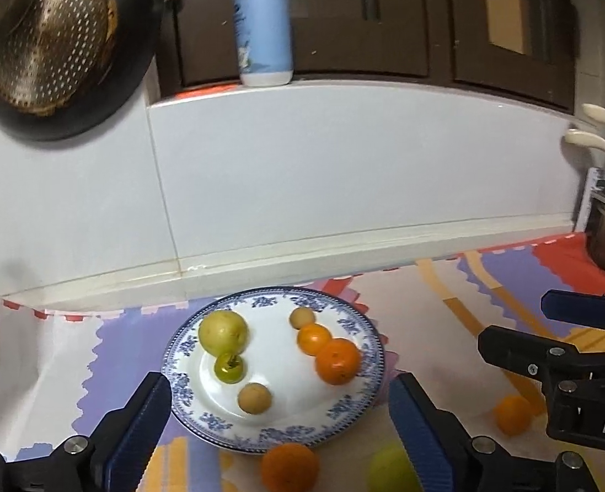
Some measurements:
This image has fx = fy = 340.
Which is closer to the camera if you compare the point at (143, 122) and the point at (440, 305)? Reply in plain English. The point at (143, 122) is in front.
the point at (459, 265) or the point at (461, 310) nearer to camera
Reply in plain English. the point at (461, 310)
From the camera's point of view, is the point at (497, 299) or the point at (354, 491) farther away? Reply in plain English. I'd go with the point at (497, 299).
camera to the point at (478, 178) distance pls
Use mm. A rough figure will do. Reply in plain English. Depth: 440 mm.
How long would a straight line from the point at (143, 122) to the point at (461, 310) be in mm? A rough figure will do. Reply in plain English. Around 419 mm, point to point.
